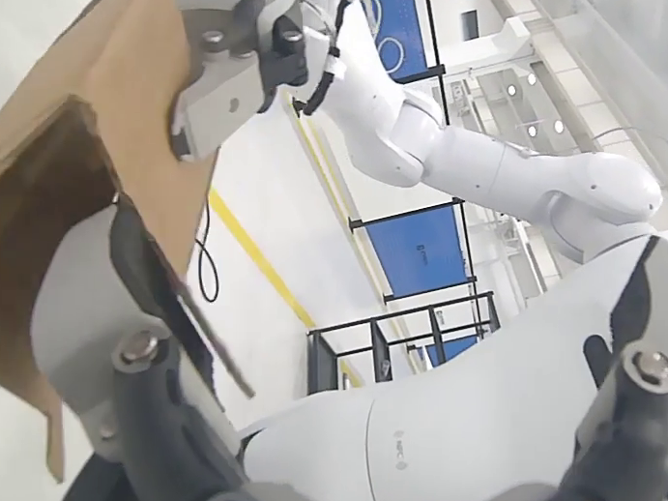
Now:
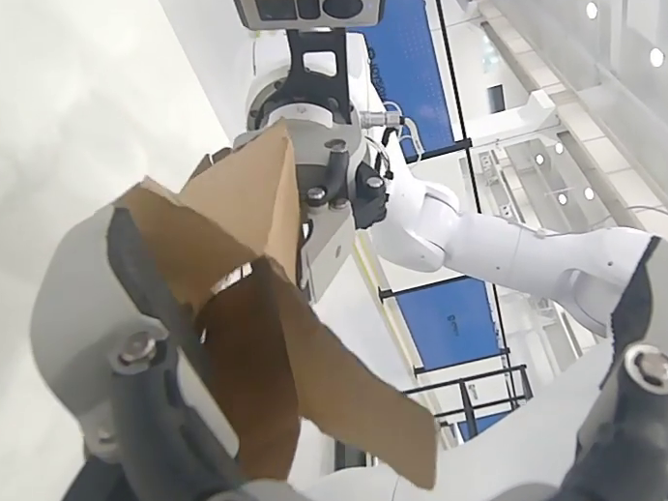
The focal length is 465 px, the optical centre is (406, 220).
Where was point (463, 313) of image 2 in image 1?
[432, 243]
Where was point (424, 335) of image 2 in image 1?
[394, 264]
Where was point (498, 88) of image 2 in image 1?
[472, 13]
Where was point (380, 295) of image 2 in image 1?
[350, 225]
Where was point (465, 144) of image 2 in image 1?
[438, 71]
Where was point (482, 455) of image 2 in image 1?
[458, 377]
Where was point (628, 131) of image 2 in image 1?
[601, 63]
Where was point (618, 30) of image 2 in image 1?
out of view
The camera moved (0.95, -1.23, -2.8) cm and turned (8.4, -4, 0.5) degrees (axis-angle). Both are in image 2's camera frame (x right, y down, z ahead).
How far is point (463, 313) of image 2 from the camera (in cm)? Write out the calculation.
In image 1: (432, 243)
Lens distortion: small
Without the rotation = (432, 243) rotated by (-8.4, 4, -0.5) degrees = (466, 312)
Shift in x = 466 − 463 = 3 px, too small to triangulate
Depth ≈ 441.6 cm
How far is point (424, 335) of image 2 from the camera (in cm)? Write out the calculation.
In image 1: (394, 264)
Lens distortion: small
Without the rotation = (394, 264) rotated by (-8.4, 4, -0.5) degrees = (427, 334)
Shift in x = 427 − 424 = 3 px, too small to triangulate
Depth ≈ 457.6 cm
